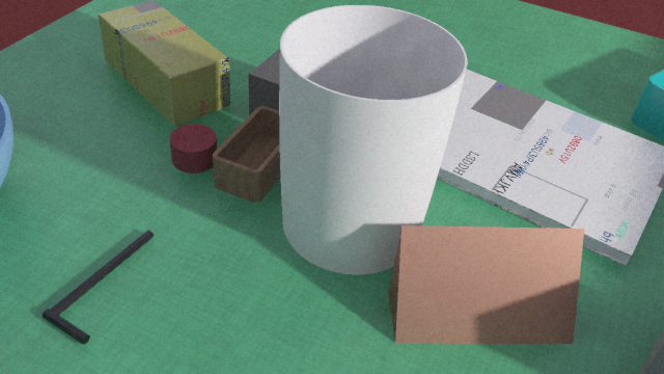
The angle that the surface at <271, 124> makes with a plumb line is 0 degrees.
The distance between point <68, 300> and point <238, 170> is 5 inches.
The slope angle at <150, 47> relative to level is 0 degrees.
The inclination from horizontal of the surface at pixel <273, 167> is 89 degrees.
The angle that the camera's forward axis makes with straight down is 49 degrees.
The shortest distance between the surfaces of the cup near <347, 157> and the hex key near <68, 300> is 3 inches.
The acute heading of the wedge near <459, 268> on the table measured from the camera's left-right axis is 3 degrees.
